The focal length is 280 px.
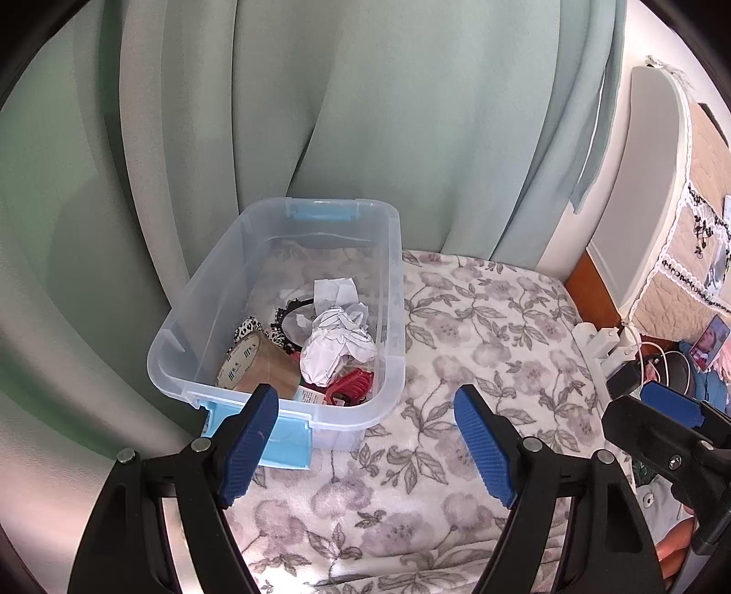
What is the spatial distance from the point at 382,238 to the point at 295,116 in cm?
22.7

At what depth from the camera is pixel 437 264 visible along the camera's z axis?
0.532m

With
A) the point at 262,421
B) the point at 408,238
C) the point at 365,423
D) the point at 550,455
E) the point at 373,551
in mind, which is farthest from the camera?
the point at 408,238

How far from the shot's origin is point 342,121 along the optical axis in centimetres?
32.6

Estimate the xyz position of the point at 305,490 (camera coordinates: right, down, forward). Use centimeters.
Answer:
(-6.3, 19.2, 25.8)

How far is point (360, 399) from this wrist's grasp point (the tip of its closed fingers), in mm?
138

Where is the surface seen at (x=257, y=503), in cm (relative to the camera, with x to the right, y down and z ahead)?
(-11.7, 21.0, 24.2)

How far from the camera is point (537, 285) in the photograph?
0.517 m

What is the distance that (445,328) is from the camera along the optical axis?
42.7cm

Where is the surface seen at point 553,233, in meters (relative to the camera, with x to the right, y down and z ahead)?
(0.409, -0.173, 0.486)

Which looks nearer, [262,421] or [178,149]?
[262,421]

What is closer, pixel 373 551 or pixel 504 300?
pixel 373 551

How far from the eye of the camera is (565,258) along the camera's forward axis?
51.4 cm

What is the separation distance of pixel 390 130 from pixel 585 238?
0.476 meters

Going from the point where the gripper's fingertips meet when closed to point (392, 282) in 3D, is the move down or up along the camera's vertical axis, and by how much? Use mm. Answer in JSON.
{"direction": "up", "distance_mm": 63}

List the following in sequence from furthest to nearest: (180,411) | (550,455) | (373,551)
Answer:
(180,411), (373,551), (550,455)

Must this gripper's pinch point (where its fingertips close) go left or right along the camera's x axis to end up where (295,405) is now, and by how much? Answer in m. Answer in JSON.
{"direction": "left", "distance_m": 0.043}

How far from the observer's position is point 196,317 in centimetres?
24.4

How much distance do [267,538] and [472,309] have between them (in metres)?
0.453

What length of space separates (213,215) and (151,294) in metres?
0.144

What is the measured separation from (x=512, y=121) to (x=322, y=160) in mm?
299

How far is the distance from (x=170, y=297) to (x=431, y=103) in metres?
0.436

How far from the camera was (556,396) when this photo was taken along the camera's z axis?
0.341 meters

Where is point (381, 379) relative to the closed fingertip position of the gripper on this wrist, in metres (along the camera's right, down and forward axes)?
(0.013, 0.012, 0.066)

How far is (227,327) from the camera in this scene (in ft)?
0.995

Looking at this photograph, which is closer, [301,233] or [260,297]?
[301,233]

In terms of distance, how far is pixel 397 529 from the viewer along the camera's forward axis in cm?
23.3
